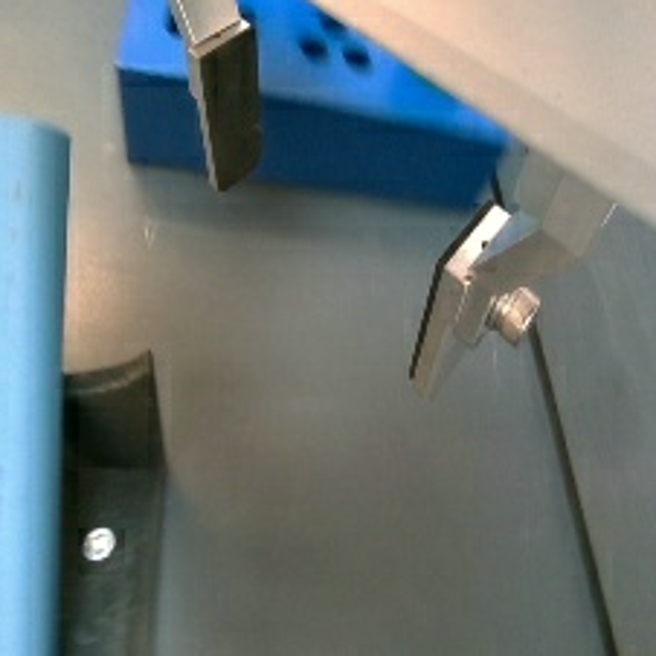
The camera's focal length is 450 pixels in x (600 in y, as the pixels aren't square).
(1) Find the distance between point (x=518, y=483) and the camera. Roughly is fine.
Solution: I'd say 24 cm.
(2) From the camera's point of view, which is nearer: point (x=378, y=387) or point (x=62, y=329)?
Solution: The nearer one is point (x=62, y=329).
(3) From where this photo was taken, how far away is point (x=370, y=462)? Roughly is fine.
Solution: About 23 cm from the camera.
(4) Quick one: depth of point (x=506, y=161)? Roughly is fine.
Solution: That's 33 cm.
(5) Need depth of point (x=492, y=161) from the camera. Roughly is fine.
Solution: The depth is 29 cm.
(6) Now find how far point (x=378, y=387) is from point (x=506, y=161). Roughly is fine.
Solution: Estimated: 17 cm.
(7) What is the depth value of point (x=285, y=42)? Roughly is fine.
Solution: Close to 27 cm.
(8) how far is point (x=492, y=161) from point (x=370, y=462) in real life
Roughly is fine.
Solution: Around 16 cm.
